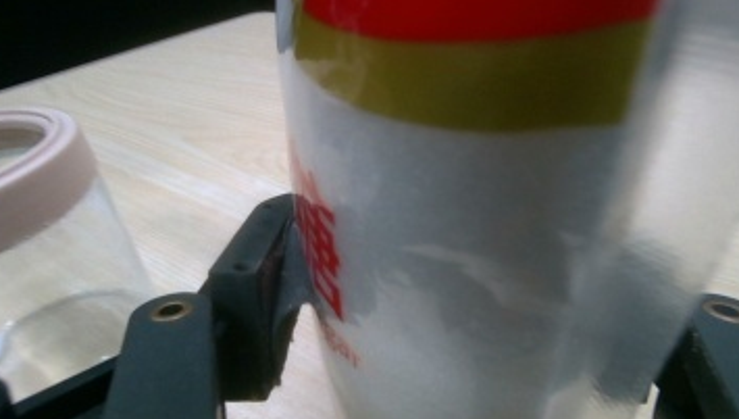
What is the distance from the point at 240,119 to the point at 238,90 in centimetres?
7.1

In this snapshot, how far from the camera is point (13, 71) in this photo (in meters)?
0.549

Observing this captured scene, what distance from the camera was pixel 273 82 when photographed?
438 millimetres

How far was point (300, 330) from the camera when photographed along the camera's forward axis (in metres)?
0.190

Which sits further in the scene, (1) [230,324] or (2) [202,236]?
(2) [202,236]

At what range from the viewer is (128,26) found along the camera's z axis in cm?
63.2

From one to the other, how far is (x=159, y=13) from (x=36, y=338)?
1.972ft

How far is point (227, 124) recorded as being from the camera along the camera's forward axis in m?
0.365

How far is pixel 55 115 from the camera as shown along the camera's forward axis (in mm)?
153

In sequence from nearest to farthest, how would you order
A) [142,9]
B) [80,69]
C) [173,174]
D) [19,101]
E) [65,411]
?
[65,411]
[173,174]
[19,101]
[80,69]
[142,9]

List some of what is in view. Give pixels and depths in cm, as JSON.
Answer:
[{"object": "jar", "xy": [19, 215], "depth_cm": 12.3}]

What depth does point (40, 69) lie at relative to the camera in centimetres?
57.0

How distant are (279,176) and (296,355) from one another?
0.467 ft

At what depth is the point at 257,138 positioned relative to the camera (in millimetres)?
340

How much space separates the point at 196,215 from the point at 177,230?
1.5 centimetres

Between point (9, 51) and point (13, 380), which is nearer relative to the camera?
point (13, 380)

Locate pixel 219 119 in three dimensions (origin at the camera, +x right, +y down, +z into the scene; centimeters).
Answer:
(-12.4, -7.4, 37.4)

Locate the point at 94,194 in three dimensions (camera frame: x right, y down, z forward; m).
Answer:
(-0.091, -0.005, 0.151)
